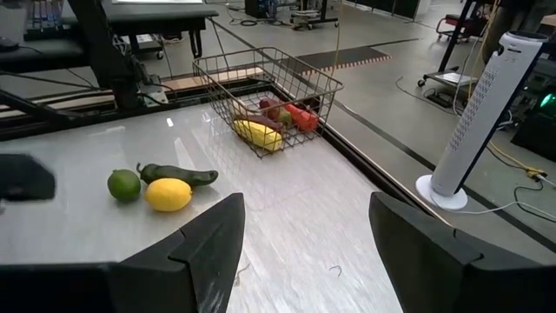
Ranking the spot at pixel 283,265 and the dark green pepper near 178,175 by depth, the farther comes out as the dark green pepper near 178,175.
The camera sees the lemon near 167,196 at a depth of 42 cm.
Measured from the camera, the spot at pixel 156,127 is 65 cm away.
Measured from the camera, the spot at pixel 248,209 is 46 cm away.
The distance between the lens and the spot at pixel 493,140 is 222 cm.
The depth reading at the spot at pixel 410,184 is 174 cm.
